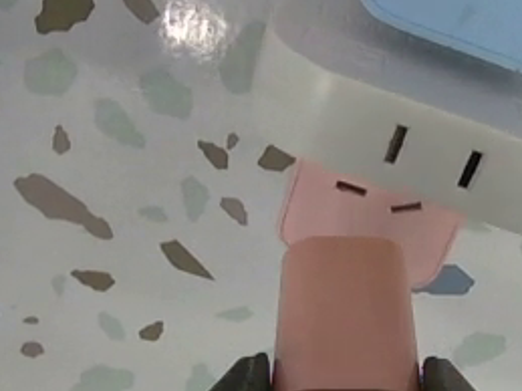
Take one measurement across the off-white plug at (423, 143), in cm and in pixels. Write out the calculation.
Physical size ≈ 2.6 cm
Edge pixels: (404, 194), (459, 55)
Size in the image = sqrt((459 - 404)^2 + (194 - 55)^2) = 149 px
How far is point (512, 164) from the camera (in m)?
0.126
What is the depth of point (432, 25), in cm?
13.0
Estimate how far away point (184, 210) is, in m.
0.233
